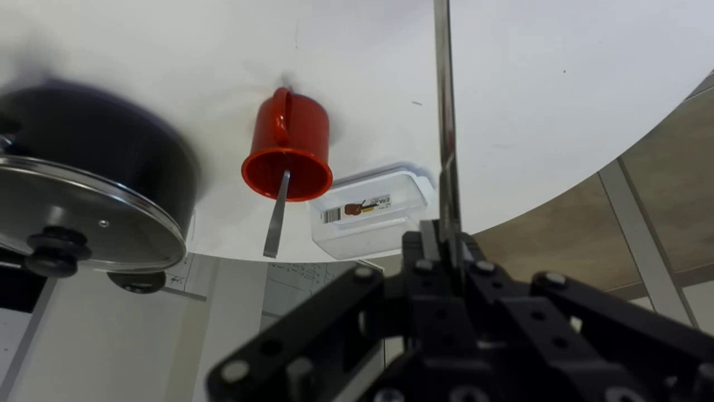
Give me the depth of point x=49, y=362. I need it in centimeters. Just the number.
105.0
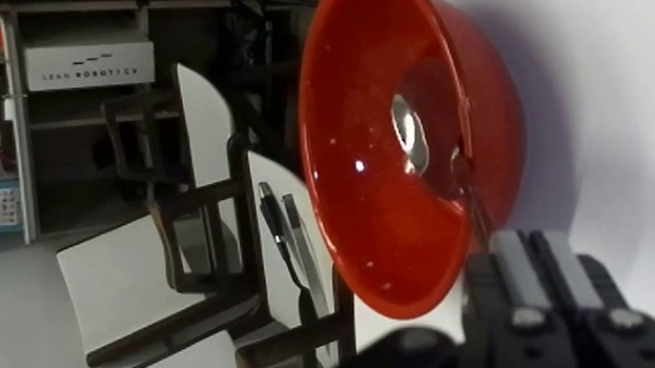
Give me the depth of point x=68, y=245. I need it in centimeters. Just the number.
211.0
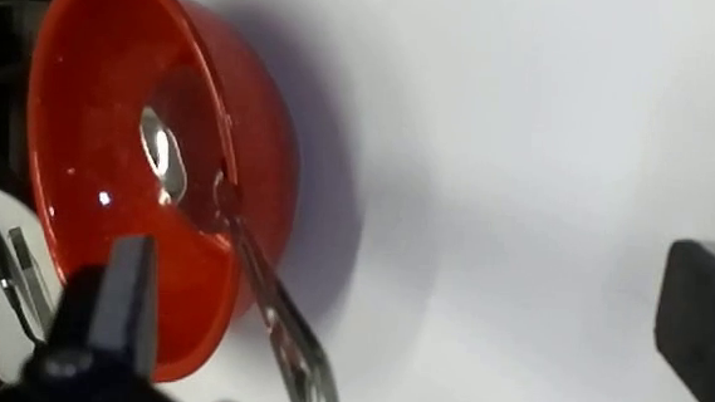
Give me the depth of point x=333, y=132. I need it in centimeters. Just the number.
34.4
